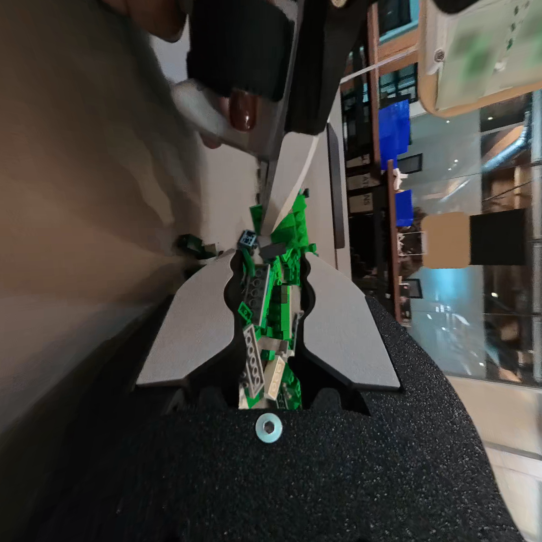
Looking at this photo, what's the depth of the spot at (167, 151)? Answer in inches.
4.8 in
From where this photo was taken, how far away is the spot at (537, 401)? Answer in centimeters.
292.7 cm
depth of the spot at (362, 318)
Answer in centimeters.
8.2 cm
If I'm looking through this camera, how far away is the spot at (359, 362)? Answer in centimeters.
6.7 cm
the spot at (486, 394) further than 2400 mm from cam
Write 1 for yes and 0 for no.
1
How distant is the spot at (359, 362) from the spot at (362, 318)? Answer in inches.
0.7 in
